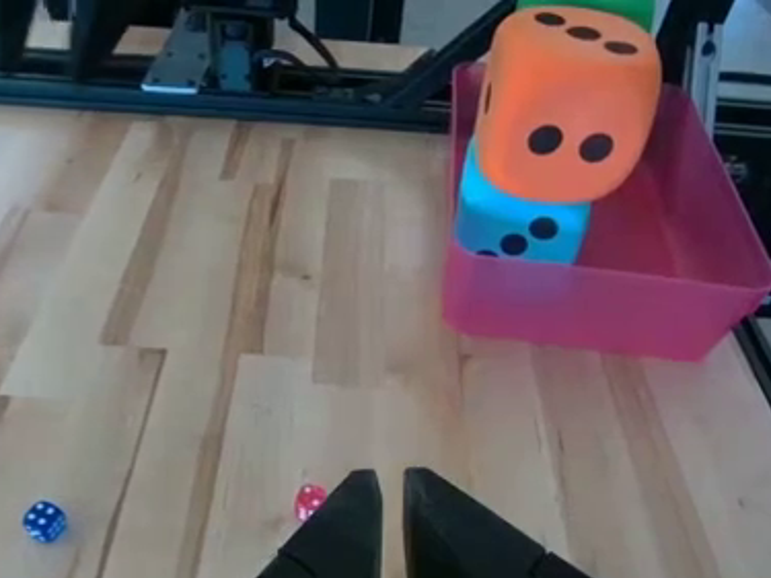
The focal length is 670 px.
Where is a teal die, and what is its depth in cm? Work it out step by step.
Position in the image: (506, 227)
Opposite edges: (458, 188), (578, 253)
Apparent size = sqrt((578 - 458)**2 + (253 - 188)**2) = 136 px
Real size ~ 8.3 cm
Depth = focal length * real size / apparent size = 670 * 8.3 / 136 = 40.9 cm
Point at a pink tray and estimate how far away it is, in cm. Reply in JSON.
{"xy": [607, 305], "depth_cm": 37.8}
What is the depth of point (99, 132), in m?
0.56
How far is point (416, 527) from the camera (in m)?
0.09
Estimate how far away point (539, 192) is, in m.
0.36
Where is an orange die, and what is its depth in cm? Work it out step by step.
Position in the image: (570, 85)
Opposite edges: (484, 91), (650, 121)
Apparent size = sqrt((650 - 484)**2 + (121 - 91)**2) = 169 px
Real size ~ 8.5 cm
Depth = focal length * real size / apparent size = 670 * 8.5 / 169 = 33.7 cm
